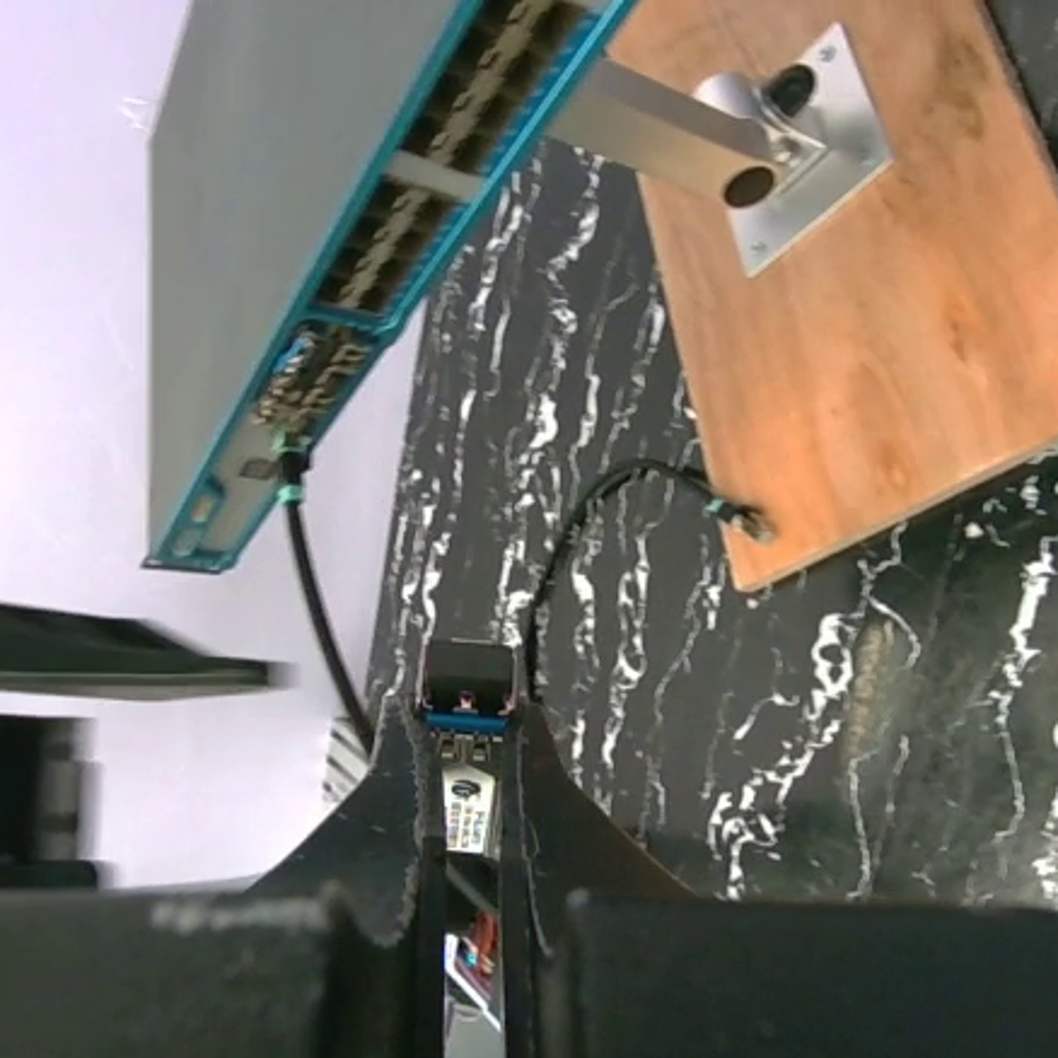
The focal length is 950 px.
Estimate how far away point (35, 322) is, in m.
0.79
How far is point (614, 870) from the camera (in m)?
0.08
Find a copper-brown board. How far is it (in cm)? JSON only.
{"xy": [933, 339], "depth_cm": 45.2}
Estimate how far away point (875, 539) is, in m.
0.48
